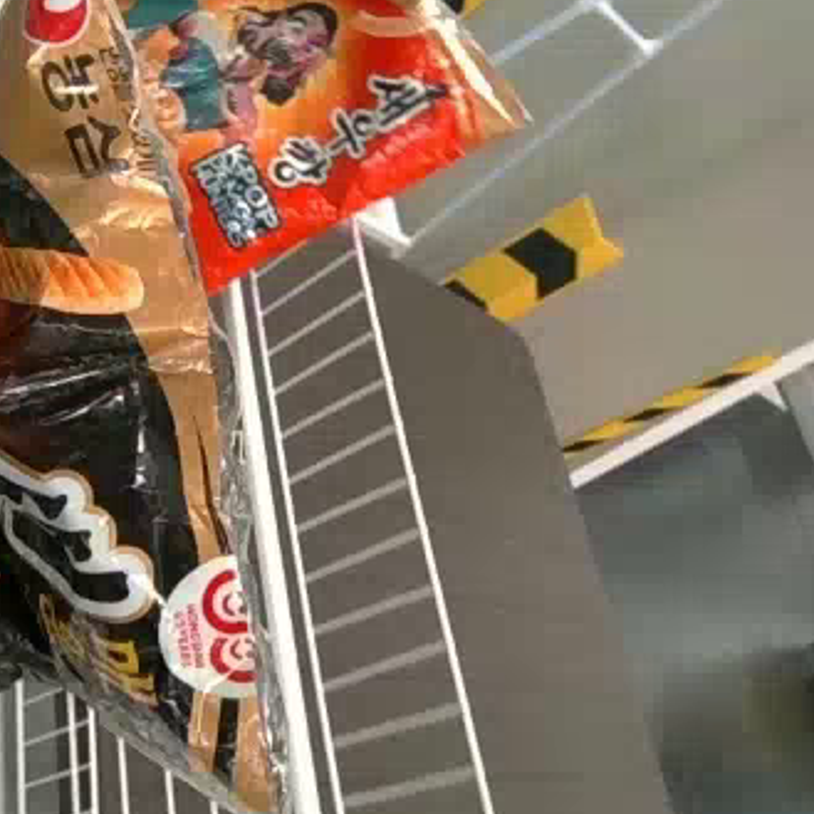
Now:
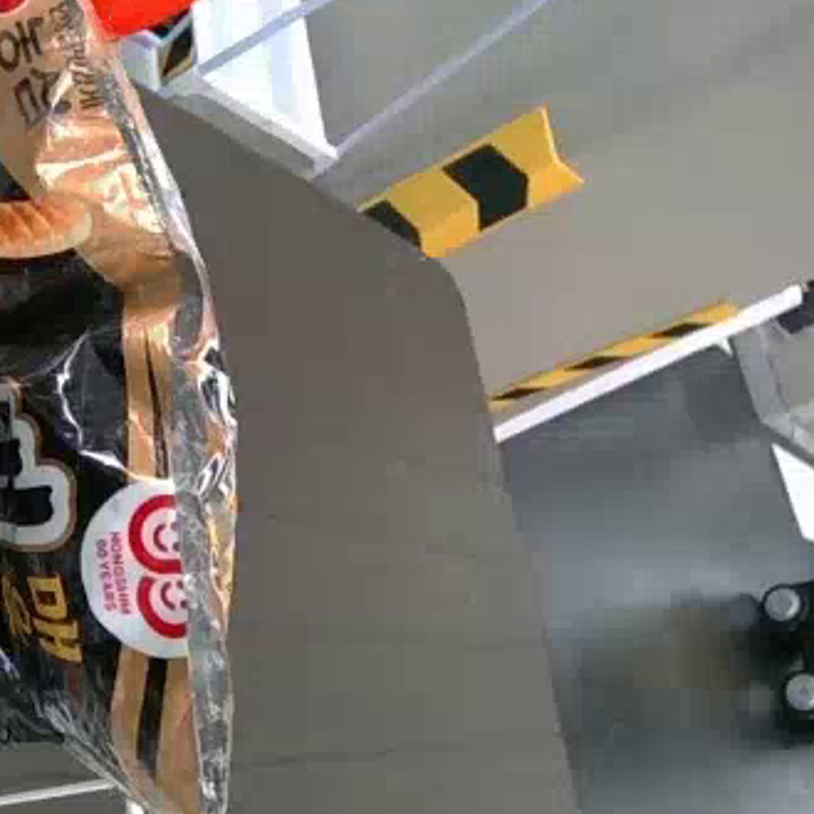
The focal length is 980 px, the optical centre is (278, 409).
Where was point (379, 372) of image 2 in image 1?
[471, 410]
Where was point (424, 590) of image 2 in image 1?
[518, 575]
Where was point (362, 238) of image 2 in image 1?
[449, 308]
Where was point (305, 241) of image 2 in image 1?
[408, 312]
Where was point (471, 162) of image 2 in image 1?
[527, 243]
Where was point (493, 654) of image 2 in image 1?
[576, 629]
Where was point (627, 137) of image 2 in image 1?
[659, 216]
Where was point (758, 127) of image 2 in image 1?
[771, 201]
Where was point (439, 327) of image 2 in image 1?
[514, 376]
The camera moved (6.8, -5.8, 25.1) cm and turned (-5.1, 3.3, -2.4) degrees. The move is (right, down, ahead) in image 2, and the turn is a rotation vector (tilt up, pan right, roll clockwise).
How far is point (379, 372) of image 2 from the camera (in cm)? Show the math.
Same point in image 1: (471, 410)
Lens distortion: small
With the camera's turn undone = (471, 410) rotated by (5.1, -3.3, 2.4) degrees = (415, 330)
Shift in y = 330 − 372 = -42 px
Pixels from centre = 330 − 409 = -79 px
Depth = (focal length × move down − pixels from centre × move ahead) ÷ shift = (980 × (-5.8) − (-79) × 25.1) ÷ (-42) = (-5684 − (-1982.9)) ÷ (-42) = -3701.1 ÷ (-42) = 88.1 cm
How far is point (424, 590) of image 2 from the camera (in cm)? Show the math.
Same point in image 1: (518, 575)
Lens distortion: small
With the camera's turn undone = (518, 575) rotated by (5.1, -3.3, 2.4) degrees = (451, 493)
Shift in y = 493 − 590 = -97 px
Pixels from centre = 493 − 409 = 84 px
Depth = (focal length × move down − pixels from centre × move ahead) ÷ shift = (980 × (-5.8) − 84 × 25.1) ÷ (-97) = (-5684 − 2108.4) ÷ (-97) = -7792.4 ÷ (-97) = 80.3 cm
